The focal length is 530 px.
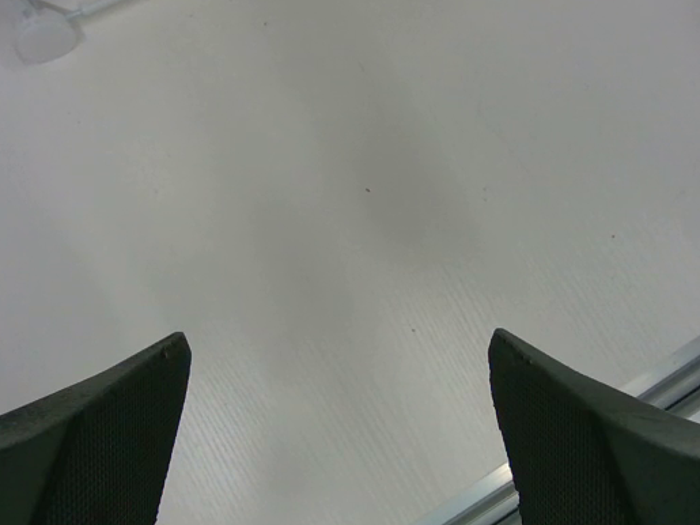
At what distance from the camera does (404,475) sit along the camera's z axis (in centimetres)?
33.7

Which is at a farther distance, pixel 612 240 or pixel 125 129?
pixel 612 240

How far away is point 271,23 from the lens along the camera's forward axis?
14.64 inches

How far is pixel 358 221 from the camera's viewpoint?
14.09 inches

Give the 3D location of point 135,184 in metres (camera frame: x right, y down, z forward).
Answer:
(-0.140, -0.051, 0.346)

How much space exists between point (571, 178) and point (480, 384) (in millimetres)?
158

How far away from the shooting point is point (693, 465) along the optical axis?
0.061 m

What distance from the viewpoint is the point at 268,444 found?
330mm

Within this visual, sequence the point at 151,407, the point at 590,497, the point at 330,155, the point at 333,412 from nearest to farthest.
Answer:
1. the point at 590,497
2. the point at 151,407
3. the point at 333,412
4. the point at 330,155

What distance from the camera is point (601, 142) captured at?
15.16 inches

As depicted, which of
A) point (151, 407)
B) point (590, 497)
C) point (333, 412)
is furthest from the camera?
point (333, 412)

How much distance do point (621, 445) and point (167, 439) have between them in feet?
0.330

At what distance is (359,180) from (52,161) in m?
0.201

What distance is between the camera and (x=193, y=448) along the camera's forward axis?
32.5cm

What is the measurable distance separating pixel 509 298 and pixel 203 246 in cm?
20.6

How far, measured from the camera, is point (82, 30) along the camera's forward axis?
1.169 feet

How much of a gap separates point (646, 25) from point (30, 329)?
0.481 metres

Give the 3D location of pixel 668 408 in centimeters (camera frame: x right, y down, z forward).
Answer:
(21.7, 10.0, 36.1)

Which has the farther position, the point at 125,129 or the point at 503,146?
the point at 503,146

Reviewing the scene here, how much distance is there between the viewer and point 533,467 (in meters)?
0.113

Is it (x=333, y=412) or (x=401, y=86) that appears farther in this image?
(x=401, y=86)

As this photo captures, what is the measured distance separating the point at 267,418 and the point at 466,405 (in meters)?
0.130

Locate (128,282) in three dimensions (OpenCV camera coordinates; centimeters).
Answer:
(-14.1, 1.3, 33.6)
